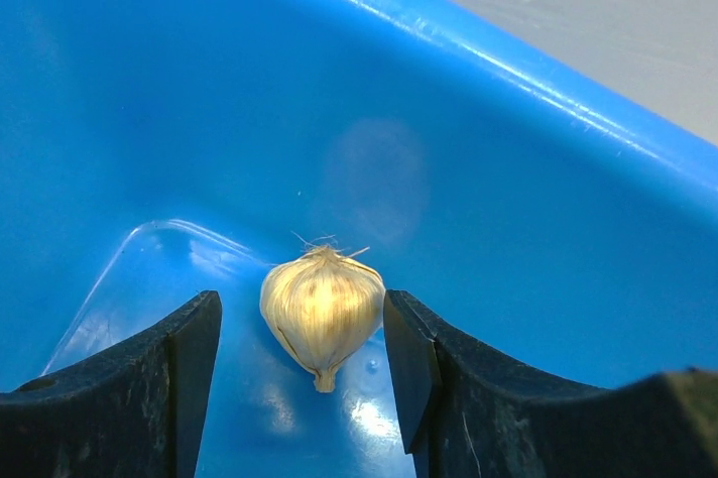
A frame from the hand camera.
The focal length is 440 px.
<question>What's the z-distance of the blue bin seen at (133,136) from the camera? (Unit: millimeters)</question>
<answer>147 millimeters.</answer>
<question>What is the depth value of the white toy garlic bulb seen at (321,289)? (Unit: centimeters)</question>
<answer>14.5 centimeters.</answer>
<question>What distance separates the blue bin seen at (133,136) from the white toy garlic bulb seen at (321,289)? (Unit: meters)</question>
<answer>0.082 meters.</answer>
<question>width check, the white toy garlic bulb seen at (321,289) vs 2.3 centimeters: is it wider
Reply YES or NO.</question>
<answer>YES.</answer>
